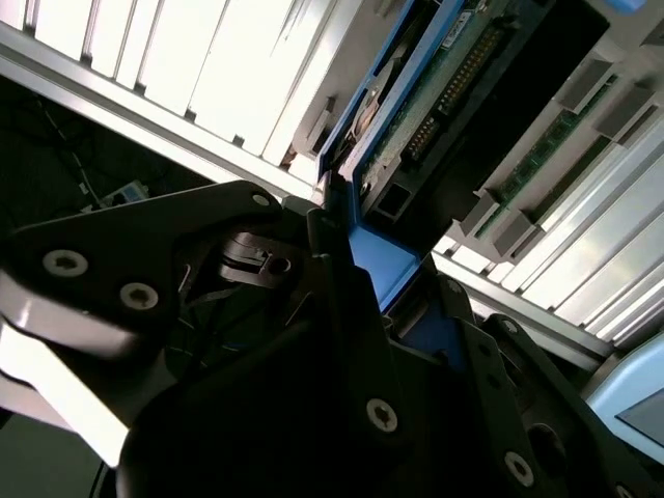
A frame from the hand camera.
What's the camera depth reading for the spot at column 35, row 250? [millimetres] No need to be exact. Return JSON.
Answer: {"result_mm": 66}
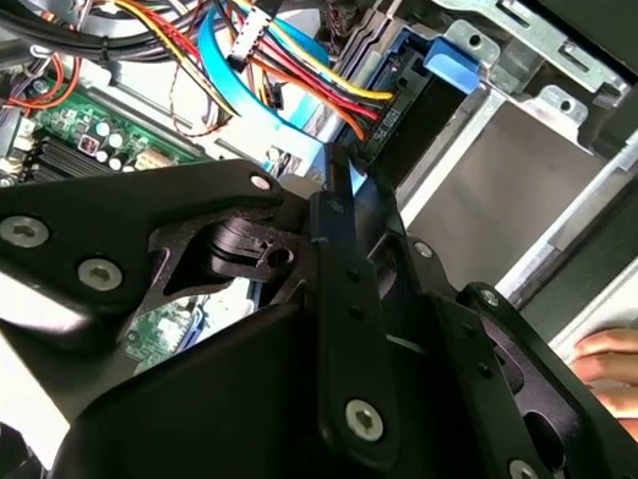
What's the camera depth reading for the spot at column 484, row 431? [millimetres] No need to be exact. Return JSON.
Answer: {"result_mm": 74}
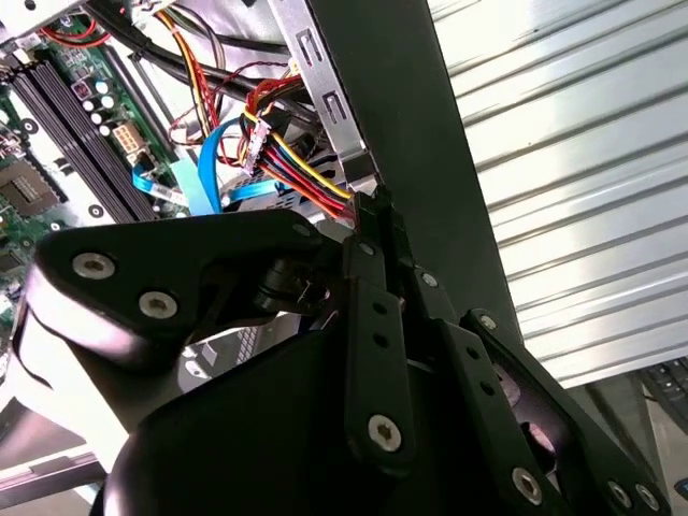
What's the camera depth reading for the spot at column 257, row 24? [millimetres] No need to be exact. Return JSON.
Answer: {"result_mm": 288}
